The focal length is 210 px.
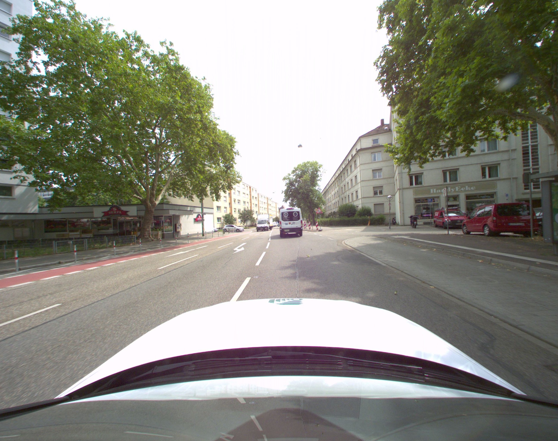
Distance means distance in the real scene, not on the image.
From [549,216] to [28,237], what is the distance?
125 ft

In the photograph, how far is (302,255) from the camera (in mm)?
8682

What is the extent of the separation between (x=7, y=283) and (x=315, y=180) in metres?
54.3

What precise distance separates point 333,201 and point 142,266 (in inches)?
2736

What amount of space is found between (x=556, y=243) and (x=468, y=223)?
830cm

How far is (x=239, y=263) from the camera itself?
746 cm

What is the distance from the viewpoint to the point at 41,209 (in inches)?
926

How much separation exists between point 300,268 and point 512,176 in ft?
97.2

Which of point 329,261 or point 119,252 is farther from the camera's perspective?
point 119,252

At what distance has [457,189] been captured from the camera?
24.6 meters

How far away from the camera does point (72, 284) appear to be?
573cm

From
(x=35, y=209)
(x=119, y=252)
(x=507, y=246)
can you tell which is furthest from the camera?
(x=35, y=209)

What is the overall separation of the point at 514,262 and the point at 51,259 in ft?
66.4

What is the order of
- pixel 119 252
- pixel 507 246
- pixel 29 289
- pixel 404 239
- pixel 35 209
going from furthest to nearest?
1. pixel 35 209
2. pixel 119 252
3. pixel 404 239
4. pixel 507 246
5. pixel 29 289

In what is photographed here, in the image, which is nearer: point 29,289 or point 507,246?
point 29,289

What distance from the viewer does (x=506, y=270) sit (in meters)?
5.59

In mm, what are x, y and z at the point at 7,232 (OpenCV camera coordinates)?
(-28000, 1369, 21261)

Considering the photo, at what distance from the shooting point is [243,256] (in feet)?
29.5

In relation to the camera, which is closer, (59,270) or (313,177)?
(59,270)

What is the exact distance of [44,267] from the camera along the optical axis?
9.75 meters

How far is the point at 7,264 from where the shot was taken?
10.5 meters

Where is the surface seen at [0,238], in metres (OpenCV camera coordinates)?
(-28.17, 1.91, 20.84)

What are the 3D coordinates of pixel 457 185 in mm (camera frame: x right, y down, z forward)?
(20547, -3877, 24609)
